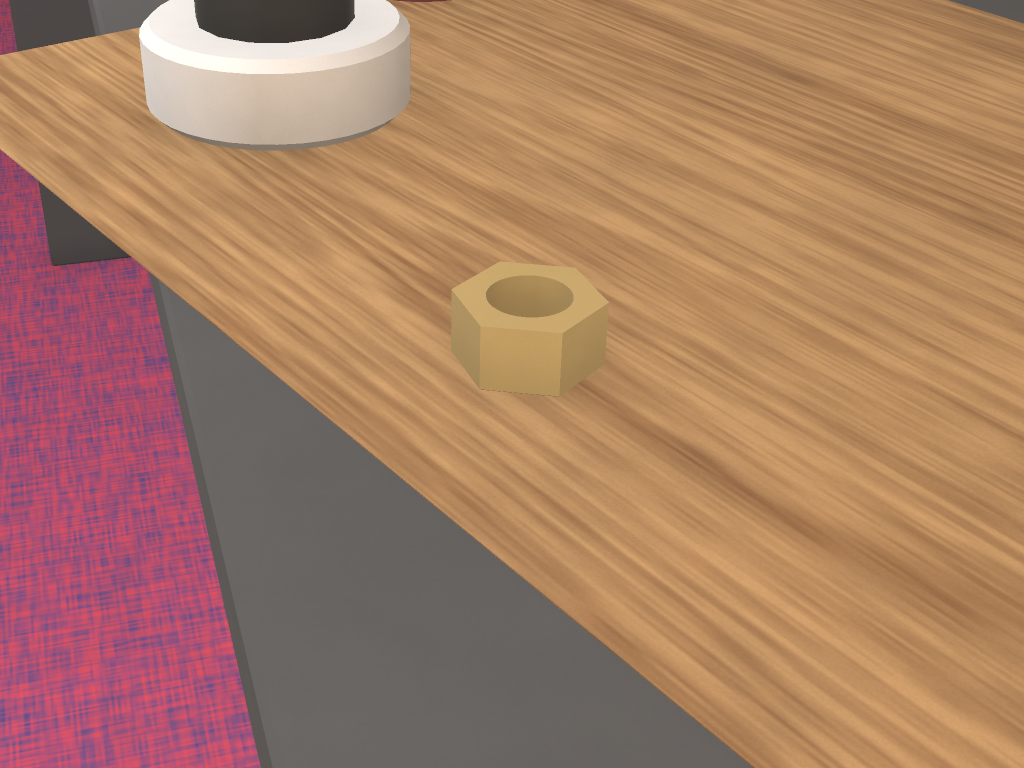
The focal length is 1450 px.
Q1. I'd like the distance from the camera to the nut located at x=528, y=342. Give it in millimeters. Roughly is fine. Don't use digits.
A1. three hundred ninety-one millimetres

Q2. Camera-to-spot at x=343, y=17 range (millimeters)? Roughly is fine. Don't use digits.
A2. five hundred forty-seven millimetres

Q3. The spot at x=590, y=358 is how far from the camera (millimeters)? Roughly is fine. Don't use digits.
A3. four hundred six millimetres

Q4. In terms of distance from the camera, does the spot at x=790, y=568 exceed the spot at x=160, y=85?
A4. no

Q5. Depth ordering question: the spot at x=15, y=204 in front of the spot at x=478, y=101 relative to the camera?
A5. no

